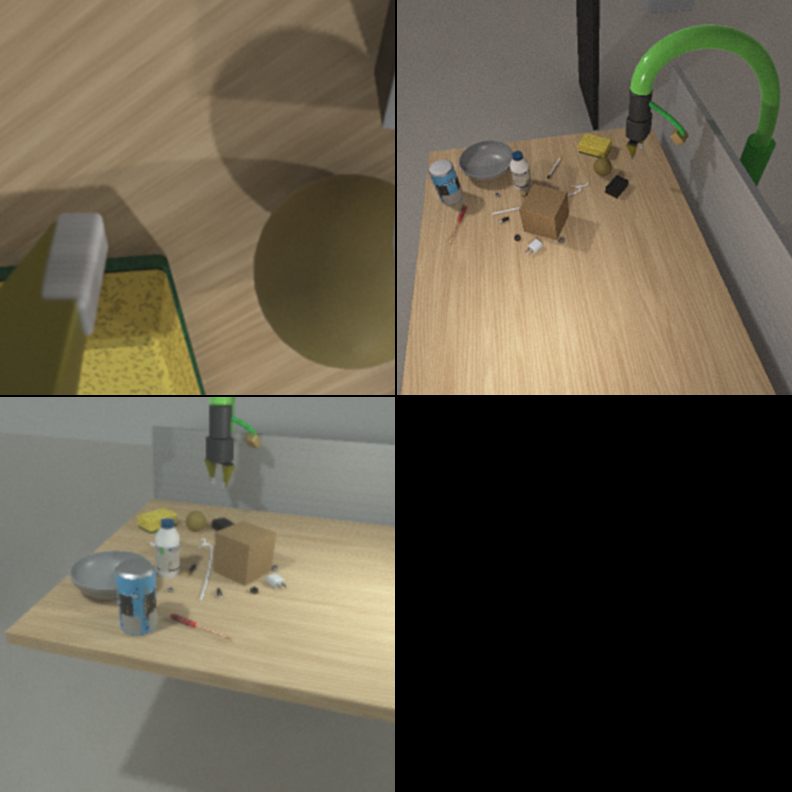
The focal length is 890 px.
What depth would a depth sensor at the camera report for the ball at pixel (x=335, y=271)? 233 mm
Distance of the sponge at pixel (x=135, y=387) from the lens? 291 mm
Work out how far the ball at pixel (x=335, y=271) is from the sponge at pixel (x=135, y=387). 90 mm
Pick the farther one: pixel (x=279, y=245) or pixel (x=207, y=369). pixel (x=207, y=369)
